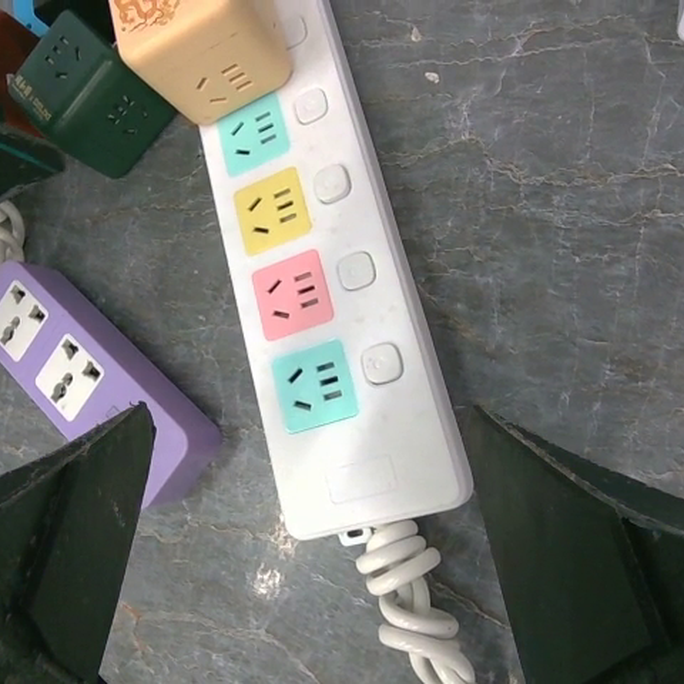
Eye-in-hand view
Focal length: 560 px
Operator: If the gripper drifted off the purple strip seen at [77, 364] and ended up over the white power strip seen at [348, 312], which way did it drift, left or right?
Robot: Right
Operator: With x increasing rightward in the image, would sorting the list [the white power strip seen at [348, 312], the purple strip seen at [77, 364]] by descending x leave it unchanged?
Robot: Yes
